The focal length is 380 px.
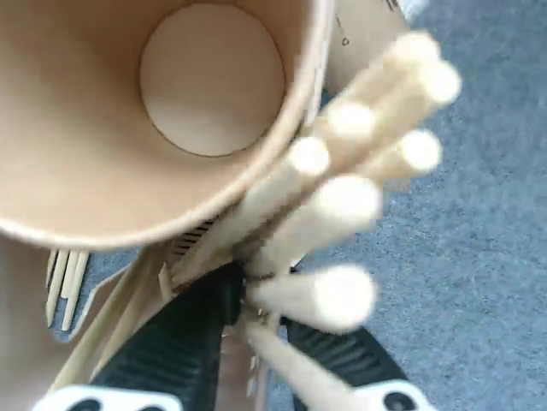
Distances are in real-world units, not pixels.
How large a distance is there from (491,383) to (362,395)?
0.24 metres

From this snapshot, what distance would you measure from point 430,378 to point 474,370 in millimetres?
31

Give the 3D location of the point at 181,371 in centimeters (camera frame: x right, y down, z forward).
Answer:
(-2.2, 3.6, 8.5)

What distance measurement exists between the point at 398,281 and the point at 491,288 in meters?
0.06

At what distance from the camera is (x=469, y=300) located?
260 mm

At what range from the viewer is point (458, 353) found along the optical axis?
0.27 m

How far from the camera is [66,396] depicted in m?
0.07

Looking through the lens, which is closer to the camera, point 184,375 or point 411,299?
point 184,375

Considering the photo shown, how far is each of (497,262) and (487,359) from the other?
6.8 centimetres

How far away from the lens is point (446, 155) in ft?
0.82

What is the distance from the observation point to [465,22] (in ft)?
0.79

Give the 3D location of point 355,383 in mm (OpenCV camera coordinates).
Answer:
(16, 37, 81)

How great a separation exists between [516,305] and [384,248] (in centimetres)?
9.7

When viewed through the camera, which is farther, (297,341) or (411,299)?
(411,299)

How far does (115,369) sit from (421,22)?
0.25 m

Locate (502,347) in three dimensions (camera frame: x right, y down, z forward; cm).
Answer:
(15.1, 9.6, 26.4)

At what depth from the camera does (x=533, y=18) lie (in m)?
0.24

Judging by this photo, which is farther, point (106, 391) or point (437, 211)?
point (437, 211)

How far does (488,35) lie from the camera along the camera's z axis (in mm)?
240

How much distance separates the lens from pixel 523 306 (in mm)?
260

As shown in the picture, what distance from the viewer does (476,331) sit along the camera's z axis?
0.862 ft
